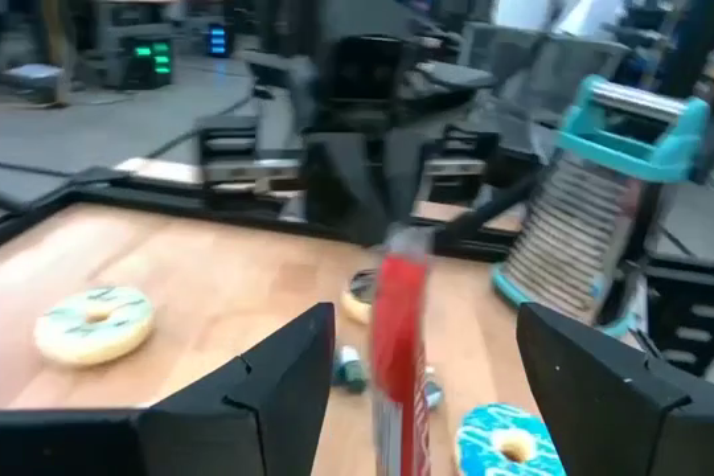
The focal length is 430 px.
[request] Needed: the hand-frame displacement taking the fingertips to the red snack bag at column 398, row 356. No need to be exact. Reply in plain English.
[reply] To get to the red snack bag at column 398, row 356: 6 mm to the left, 26 mm down and 20 mm forward.
